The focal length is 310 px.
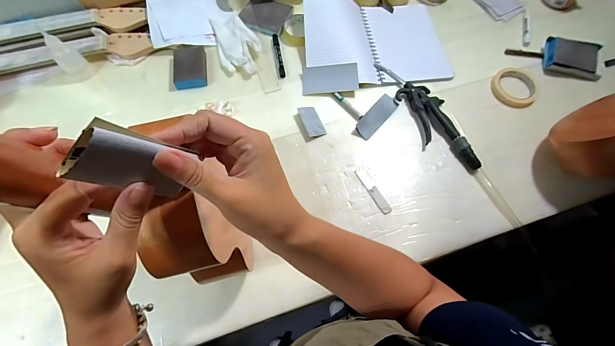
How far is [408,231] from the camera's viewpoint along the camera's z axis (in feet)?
1.912

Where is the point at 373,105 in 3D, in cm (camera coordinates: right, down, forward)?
(14.5, -14.9, 68.9)

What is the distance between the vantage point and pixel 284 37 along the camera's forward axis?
2.532 feet

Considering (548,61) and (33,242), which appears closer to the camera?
(33,242)

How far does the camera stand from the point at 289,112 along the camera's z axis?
688 millimetres

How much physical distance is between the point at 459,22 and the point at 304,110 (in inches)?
20.58

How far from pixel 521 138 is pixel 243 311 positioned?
0.652 metres

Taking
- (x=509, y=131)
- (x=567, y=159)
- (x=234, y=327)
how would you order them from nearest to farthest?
(x=234, y=327)
(x=567, y=159)
(x=509, y=131)

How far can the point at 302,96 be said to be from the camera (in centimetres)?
70.7

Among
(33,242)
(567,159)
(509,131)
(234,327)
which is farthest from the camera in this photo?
(509,131)

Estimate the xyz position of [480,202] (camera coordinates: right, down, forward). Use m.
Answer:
(0.337, 0.057, 0.609)

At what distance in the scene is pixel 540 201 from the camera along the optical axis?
60.3 centimetres

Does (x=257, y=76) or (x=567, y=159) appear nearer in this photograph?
(x=567, y=159)

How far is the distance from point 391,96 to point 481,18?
1.230 ft

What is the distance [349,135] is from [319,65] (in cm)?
19.0

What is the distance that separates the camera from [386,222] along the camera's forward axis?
1.943 feet

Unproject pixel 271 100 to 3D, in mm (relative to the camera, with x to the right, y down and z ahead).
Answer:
(-80, -164, 701)

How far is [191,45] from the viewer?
742mm

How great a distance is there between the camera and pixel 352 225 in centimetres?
58.4

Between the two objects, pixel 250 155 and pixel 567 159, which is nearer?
pixel 250 155

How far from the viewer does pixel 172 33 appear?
72.8cm

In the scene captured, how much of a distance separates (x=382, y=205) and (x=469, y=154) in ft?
0.692

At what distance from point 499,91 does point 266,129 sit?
21.10 inches
